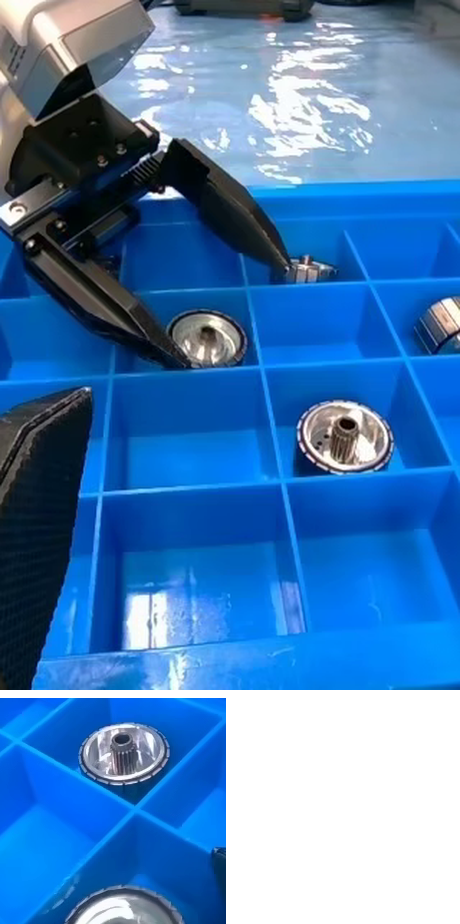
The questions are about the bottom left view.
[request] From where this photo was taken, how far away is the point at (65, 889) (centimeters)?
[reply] approx. 11.0 centimeters
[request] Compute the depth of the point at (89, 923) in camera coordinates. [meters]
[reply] approx. 0.112 meters
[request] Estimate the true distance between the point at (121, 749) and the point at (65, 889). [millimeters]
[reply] approx. 61 millimeters
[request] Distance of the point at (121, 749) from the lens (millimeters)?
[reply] approx. 148 millimeters
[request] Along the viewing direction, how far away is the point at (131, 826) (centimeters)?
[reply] approx. 12.3 centimeters
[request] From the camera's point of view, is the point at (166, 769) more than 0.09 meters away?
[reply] yes
